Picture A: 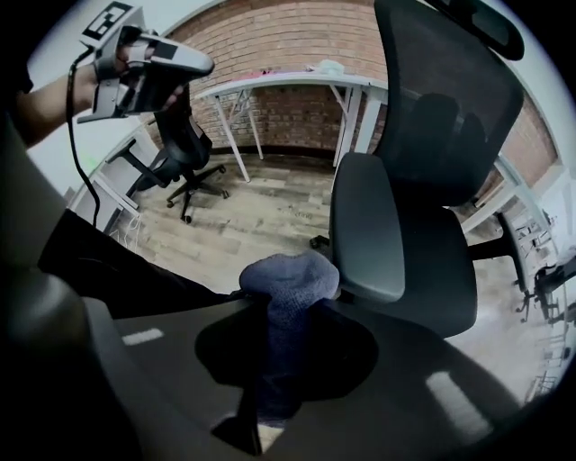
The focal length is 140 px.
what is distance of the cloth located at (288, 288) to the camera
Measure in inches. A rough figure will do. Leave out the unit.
3
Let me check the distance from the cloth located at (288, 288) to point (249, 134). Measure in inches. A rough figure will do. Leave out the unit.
58
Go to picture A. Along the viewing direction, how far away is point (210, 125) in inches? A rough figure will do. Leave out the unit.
43
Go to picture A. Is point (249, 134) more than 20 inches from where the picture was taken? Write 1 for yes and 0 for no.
1
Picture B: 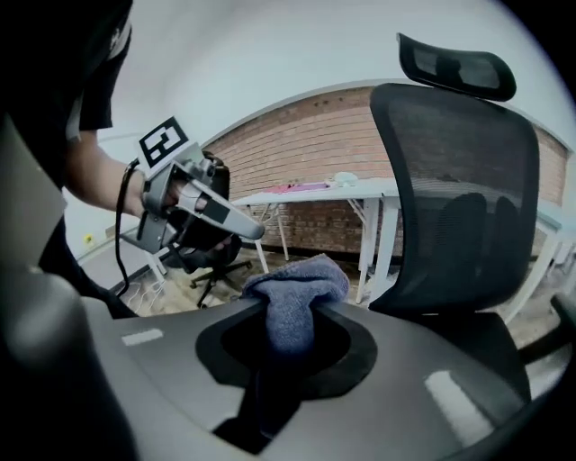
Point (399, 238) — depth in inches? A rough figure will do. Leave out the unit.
37
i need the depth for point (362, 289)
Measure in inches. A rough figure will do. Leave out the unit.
29
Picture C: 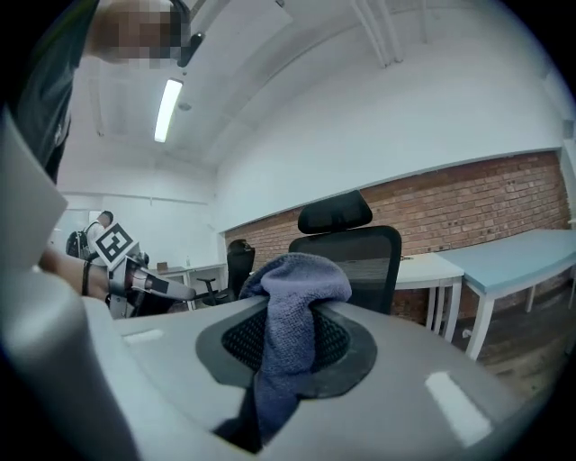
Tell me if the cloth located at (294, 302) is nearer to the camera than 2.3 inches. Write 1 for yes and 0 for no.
0
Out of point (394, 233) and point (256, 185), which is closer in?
point (394, 233)
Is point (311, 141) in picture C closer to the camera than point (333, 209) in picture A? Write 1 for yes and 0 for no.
0
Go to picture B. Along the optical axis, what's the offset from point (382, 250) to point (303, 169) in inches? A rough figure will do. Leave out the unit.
21
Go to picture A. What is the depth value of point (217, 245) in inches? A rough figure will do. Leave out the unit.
33
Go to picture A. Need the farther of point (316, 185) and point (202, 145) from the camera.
point (316, 185)
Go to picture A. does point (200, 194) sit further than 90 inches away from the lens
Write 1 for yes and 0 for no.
0
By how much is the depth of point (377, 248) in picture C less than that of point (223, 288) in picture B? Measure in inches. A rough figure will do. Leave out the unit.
26
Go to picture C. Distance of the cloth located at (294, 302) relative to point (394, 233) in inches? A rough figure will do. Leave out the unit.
20
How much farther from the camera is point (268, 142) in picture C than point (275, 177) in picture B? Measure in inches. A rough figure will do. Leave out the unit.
23
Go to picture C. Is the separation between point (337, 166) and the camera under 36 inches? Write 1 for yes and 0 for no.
0
